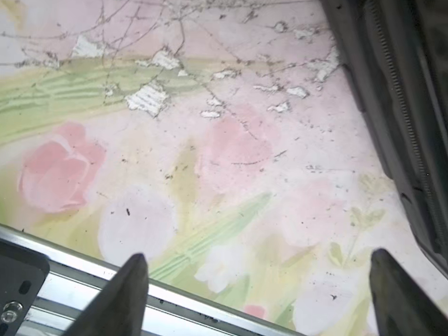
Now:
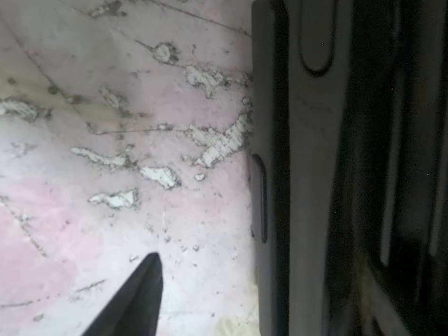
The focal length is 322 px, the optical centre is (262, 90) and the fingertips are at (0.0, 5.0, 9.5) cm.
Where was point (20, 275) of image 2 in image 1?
[249, 149]
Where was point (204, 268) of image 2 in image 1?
[339, 142]
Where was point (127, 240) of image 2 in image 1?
[290, 128]
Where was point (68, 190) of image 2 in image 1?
[257, 106]
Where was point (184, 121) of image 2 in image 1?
[300, 59]
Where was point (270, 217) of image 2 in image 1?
[369, 95]
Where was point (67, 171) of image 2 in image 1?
[254, 97]
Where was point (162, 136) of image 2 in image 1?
[291, 70]
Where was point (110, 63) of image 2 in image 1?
[257, 41]
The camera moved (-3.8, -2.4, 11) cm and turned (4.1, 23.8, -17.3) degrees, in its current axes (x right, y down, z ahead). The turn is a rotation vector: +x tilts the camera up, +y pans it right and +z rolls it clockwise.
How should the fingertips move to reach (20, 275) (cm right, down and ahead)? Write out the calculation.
Same point in image 1: (249, 149)
Lens distortion: small
With the camera's turn undone = (249, 149) rotated by (-4.1, -23.8, 17.3) degrees = (80, 152)
Parallax in y = 152 - 275 = -123 px
Pixels from centre = 152 - 90 = 62 px
Depth = (focal length * move down - pixels from centre * move ahead) / parallax = (322 * (-2.4) - 62 * 11) / (-123) = (-772.8 - 682) / (-123) = -1454.8 / (-123) = 11.8 cm
Right of the camera: about -8.8 cm
Down from the camera: about 6.3 cm
Offset = (right, down, depth) - fingertips = (-8.8, 6.3, 11.8) - (0.0, 5.0, 9.5) = (-8.8, 1.3, 2.3) cm
If I closed now, would that point be between the fingertips? no
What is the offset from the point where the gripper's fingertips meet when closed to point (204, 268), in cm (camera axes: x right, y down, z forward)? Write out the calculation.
Same point in image 1: (339, 142)
Lens distortion: small
With the camera's turn undone = (339, 142) rotated by (-4.1, -23.8, 17.3) degrees = (182, 166)
Parallax in y = 166 - 268 = -102 px
Pixels from centre = 166 - 90 = 76 px
Depth = (focal length * move down - pixels from centre * move ahead) / parallax = (322 * (-2.4) - 76 * 11) / (-102) = (-772.8 - 836) / (-102) = -1608.8 / (-102) = 15.8 cm
Right of the camera: about -2.8 cm
Down from the camera: about 8.2 cm
Offset = (right, down, depth) - fingertips = (-2.8, 8.2, 15.8) - (0.0, 5.0, 9.5) = (-2.8, 3.2, 6.3) cm
If I closed now, would that point be between the fingertips? no
